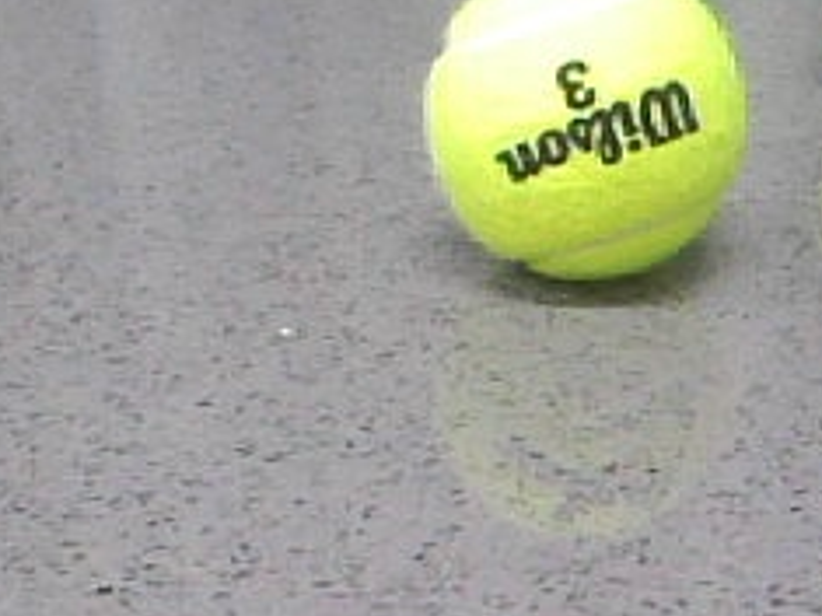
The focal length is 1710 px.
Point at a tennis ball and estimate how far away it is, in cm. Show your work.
Location: (582, 92)
Opposite edges: (447, 46), (728, 187)
Apparent size = sqrt((728 - 447)^2 + (187 - 46)^2) = 314 px
True size: about 6.5 cm
Distance from the camera = focal length * true size / apparent size = 1710 * 6.5 / 314 = 35.4 cm
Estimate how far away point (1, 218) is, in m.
0.406
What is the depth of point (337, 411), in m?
0.320
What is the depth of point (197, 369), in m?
0.336
